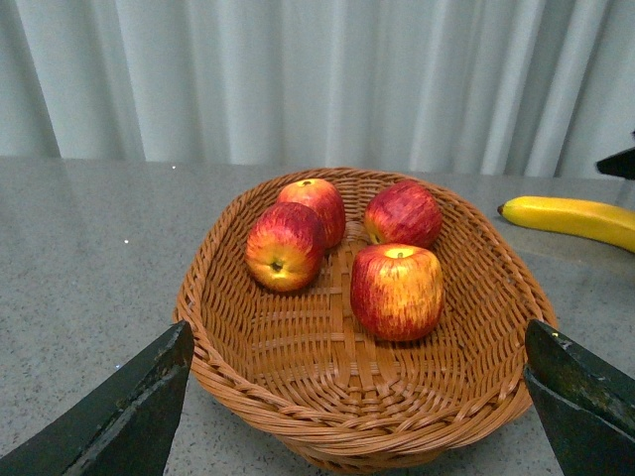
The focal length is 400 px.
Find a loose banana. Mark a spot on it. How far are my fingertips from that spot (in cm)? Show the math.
Where the fingertips would meet: pixel (351, 327), depth ≈ 10.2 cm
Loose banana: pixel (571, 218), depth ≈ 45.8 cm
Ahead = object depth - fingertip depth = 45.8 - 10.2 = 35.6 cm
Right of the fingertips ≈ 28.9 cm
Down from the fingertips ≈ -5.1 cm
Straight-line distance = √(ahead² + right² + down²) = √(35.6² + 28.9² + (-5.1)²) = 46.1 cm
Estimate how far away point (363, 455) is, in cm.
16.9
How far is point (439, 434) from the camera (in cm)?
16.6
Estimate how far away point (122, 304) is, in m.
0.344
